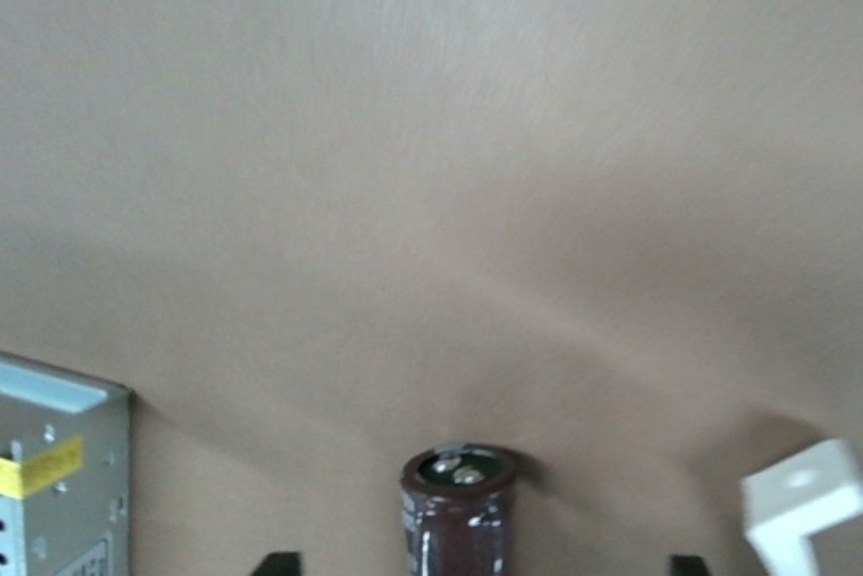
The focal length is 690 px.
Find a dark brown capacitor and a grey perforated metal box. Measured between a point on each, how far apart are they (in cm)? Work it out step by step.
Dark brown capacitor: pixel (457, 486), depth ~ 16.7 cm
Grey perforated metal box: pixel (43, 432), depth ~ 17.7 cm
Difference across the image ~ 10.9 cm
Depth difference = 17.7 - 16.7 = 1.0 cm
Straight-line distance = sqrt(difference across the image**2 + depth difference**2) = sqrt(10.9**2 + 1.0**2) = 10.9 cm
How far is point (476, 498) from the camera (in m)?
0.164
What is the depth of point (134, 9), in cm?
16.9
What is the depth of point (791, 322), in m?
0.161
